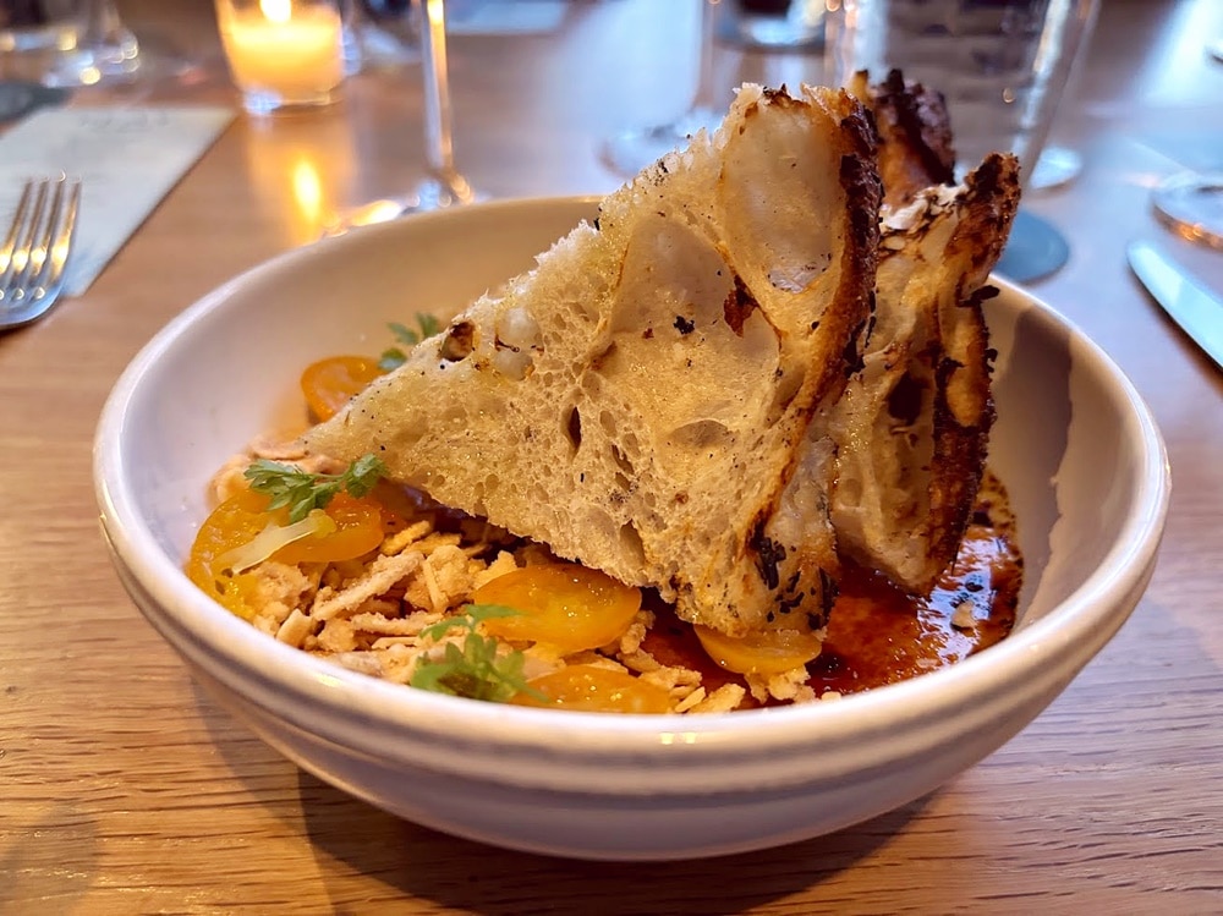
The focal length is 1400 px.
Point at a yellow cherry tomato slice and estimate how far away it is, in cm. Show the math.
Position in the image: (257, 519)
Opposite edges: (186, 565), (382, 519)
Span in pixels = sqrt((382 - 186)^2 + (565 - 519)^2) = 201 px
Physical span: about 3.5 cm
Distance = focal length * physical span / span in pixels = 1400 * 3.5 / 201 = 24.4 cm
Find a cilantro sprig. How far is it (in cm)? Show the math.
Position in the image: (311, 483)
Opposite edges: (251, 488), (384, 475)
Span in pixels = sqrt((384 - 251)^2 + (488 - 475)^2) = 134 px
Physical span: about 2.4 cm
Distance = focal length * physical span / span in pixels = 1400 * 2.4 / 134 = 25.1 cm
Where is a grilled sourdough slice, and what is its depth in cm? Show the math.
Position in the image: (663, 369)
Opposite edges: (506, 526), (868, 125)
Span in pixels = sqrt((868 - 506)^2 + (526 - 125)^2) = 540 px
Physical span: about 9.1 cm
Distance = focal length * physical span / span in pixels = 1400 * 9.1 / 540 = 23.6 cm
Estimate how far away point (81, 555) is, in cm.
28.7
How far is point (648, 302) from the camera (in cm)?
23.9
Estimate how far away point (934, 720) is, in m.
0.184
